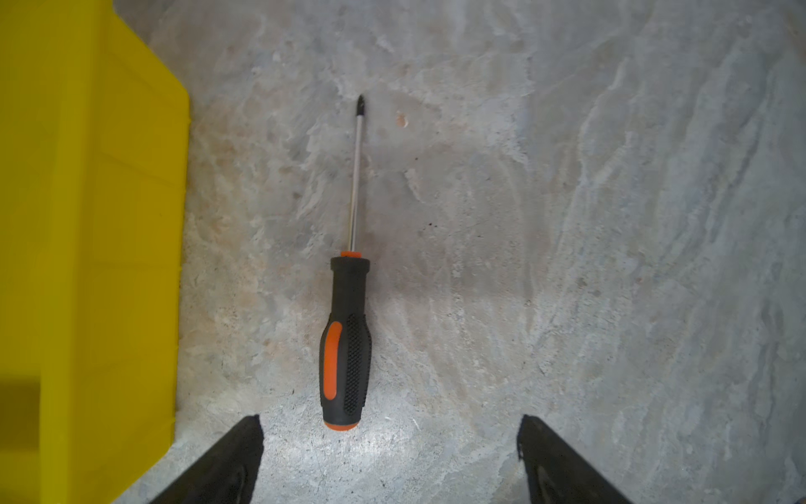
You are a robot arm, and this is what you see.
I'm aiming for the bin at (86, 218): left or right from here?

left

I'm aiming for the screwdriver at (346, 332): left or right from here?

left

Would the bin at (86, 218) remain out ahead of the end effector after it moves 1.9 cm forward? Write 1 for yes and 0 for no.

1

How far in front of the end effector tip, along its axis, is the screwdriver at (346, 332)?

approx. 2.6 in

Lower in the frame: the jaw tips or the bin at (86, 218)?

the jaw tips

